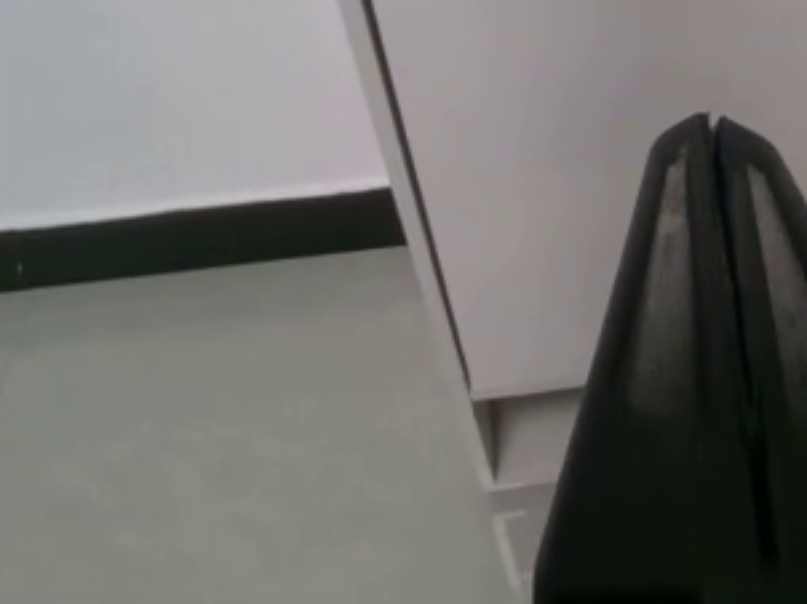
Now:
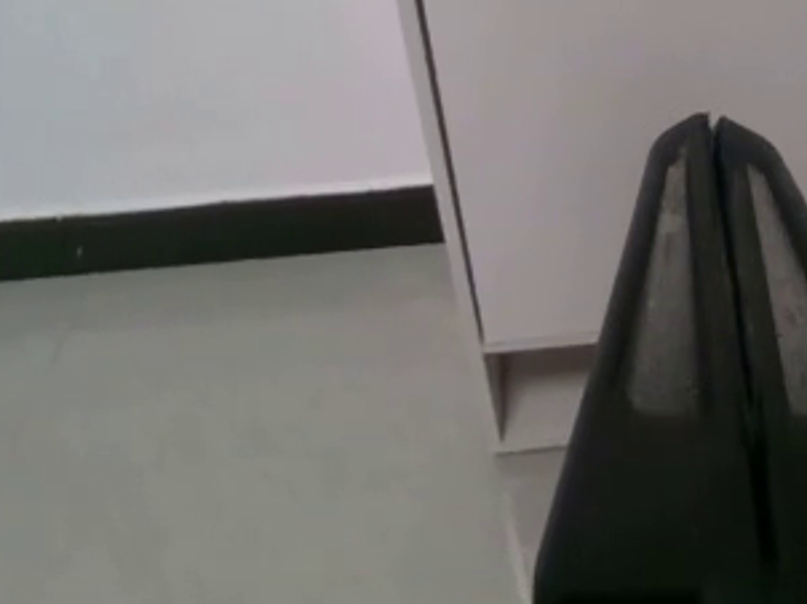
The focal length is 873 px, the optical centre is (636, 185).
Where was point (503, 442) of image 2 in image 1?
[496, 480]
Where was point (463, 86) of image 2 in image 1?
[428, 124]
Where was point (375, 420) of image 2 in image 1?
[351, 454]
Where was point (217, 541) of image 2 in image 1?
[180, 599]
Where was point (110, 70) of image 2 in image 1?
[32, 70]
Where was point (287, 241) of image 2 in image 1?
[249, 248]
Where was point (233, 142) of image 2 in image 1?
[181, 145]
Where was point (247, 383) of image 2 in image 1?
[208, 413]
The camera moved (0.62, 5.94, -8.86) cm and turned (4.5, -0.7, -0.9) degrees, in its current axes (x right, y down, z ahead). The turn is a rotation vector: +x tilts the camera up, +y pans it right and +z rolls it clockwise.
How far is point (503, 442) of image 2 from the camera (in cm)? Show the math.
Same point in image 1: (496, 480)
Lens distortion: small
Corrected for the turn = (496, 480) rotated by (-4.5, 0.7, 0.9) degrees = (498, 556)
Disparity in y = 556 - 442 = 114 px
Pixels from centre = 556 - 185 = 371 px
Depth = (focal length * move down - pixels from centre * move ahead) / disparity = (873 * 5.94 - 371 * (-8.86)) / 114 = (5185.62 - (-3287.06)) / 114 = 8472.68 / 114 = 74.3 cm
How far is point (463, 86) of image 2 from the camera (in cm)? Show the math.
Same point in image 1: (428, 124)
Lens distortion: small
Corrected for the turn = (428, 124) rotated by (-4.5, 0.7, 0.9) degrees = (440, 190)
Disparity in y = 190 - 86 = 104 px
Pixels from centre = 190 - 185 = 5 px
Depth = (focal length * move down - pixels from centre * move ahead) / disparity = (873 * 5.94 - 5 * (-8.86)) / 104 = (5185.62 - (-44.3)) / 104 = 5229.92 / 104 = 50.3 cm
